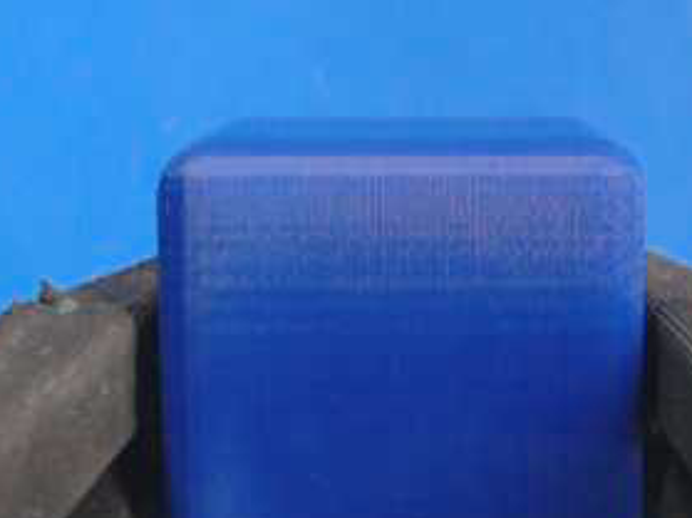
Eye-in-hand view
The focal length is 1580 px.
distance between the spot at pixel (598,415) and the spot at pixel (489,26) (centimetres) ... 22
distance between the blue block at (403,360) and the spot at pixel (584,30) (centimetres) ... 23
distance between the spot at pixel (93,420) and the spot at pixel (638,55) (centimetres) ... 24
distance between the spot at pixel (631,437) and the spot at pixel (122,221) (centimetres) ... 23
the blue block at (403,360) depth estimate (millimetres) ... 137
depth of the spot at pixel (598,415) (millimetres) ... 137
